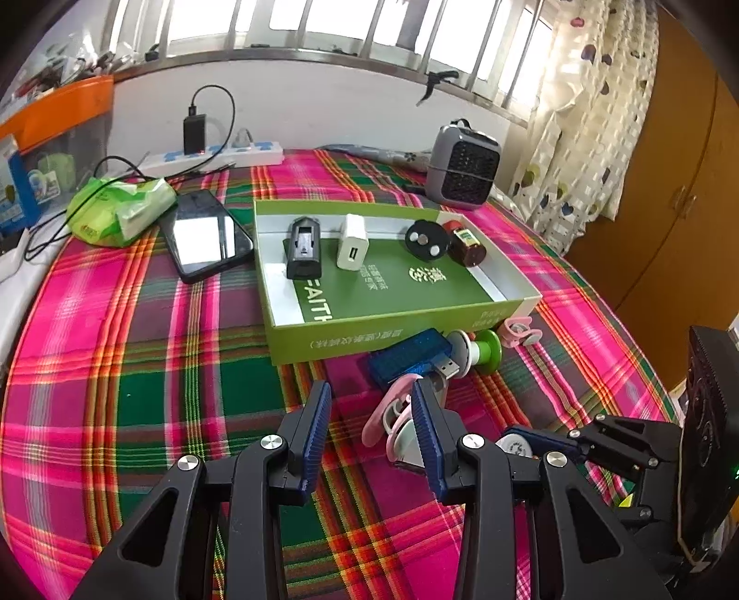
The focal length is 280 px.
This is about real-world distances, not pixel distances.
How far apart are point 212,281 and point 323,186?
0.24 m

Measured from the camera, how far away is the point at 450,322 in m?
0.20

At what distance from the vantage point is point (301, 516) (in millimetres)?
113

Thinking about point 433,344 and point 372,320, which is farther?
point 433,344

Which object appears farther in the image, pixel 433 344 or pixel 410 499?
pixel 433 344

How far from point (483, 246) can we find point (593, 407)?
205mm

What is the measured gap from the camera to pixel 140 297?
176mm

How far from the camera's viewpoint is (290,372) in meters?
0.17

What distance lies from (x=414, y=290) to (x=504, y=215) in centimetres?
37.2

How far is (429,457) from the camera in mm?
80

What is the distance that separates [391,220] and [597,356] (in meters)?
0.29

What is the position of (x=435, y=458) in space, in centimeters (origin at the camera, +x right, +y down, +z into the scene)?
(1.9, 4.2, 7.3)

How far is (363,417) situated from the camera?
160mm

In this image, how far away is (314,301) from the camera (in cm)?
20.3

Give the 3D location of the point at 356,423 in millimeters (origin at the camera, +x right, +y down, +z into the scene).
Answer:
(-7, 63, 156)

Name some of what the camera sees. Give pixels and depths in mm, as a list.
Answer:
- grey fan heater (462, 166): 366 mm
- black charger block (303, 247): 210 mm
- brown bottle (467, 243): 283 mm
- white power strip (246, 157): 380 mm
- white USB plug (352, 241): 218 mm
- black phone (206, 236): 230 mm

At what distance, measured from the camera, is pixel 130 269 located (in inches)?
7.53
